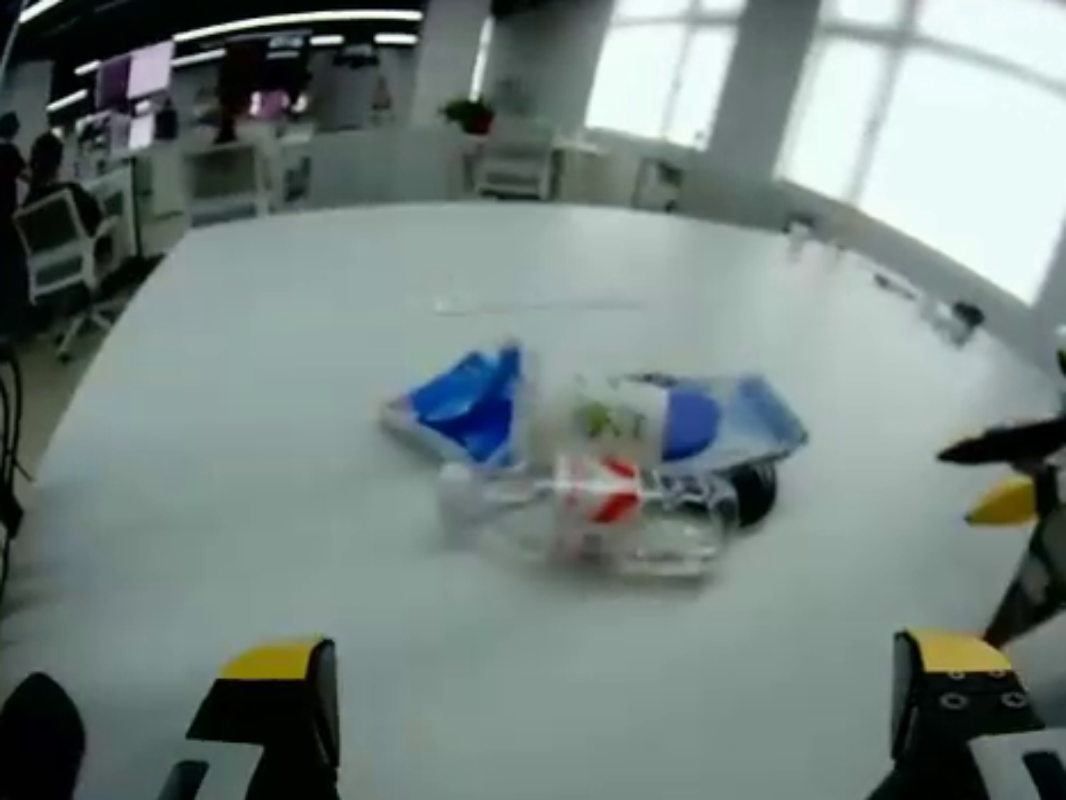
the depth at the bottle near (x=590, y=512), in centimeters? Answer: 26.1 cm.
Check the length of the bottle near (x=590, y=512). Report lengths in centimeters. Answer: 17.5 cm.
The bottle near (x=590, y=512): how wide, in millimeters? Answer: 61 mm.
